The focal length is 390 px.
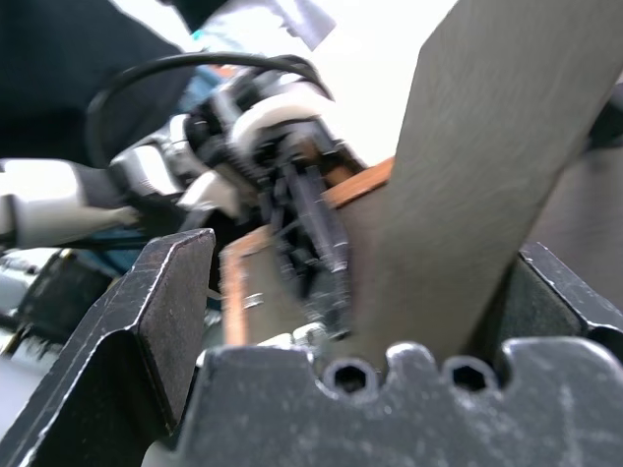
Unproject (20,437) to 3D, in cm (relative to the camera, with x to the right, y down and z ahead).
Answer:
(-3.7, 2.6, 4.9)

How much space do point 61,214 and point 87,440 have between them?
0.980 ft

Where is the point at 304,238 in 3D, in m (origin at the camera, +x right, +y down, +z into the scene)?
(-0.003, 0.002, 0.150)

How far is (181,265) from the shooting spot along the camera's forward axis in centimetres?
7.9

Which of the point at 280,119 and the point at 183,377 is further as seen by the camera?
the point at 280,119

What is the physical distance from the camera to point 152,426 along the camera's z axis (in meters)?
0.07

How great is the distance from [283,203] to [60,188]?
0.761 ft

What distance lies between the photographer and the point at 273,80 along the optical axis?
21.2 cm

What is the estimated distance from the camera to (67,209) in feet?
0.99

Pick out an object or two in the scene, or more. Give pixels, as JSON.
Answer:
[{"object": "grey fold-out stand", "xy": [488, 165]}]

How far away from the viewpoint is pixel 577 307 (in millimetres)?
66

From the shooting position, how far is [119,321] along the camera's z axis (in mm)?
60

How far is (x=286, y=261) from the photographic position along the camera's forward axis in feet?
0.54

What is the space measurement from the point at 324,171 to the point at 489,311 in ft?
0.33

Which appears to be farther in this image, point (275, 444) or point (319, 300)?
point (319, 300)

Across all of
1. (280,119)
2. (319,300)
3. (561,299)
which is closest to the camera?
(561,299)

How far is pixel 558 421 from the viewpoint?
0.04 m

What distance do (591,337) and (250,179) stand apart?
15.5cm
